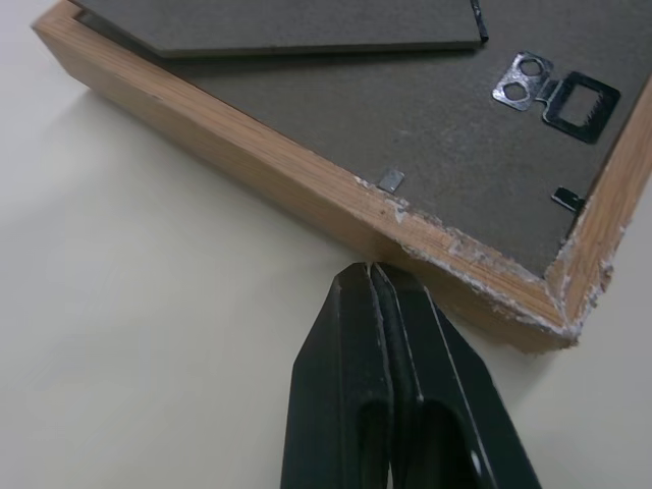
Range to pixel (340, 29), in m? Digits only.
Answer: 0.109
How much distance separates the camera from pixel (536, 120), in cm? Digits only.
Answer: 10.3
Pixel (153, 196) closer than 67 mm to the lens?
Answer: No
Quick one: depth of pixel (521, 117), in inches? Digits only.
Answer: 4.1
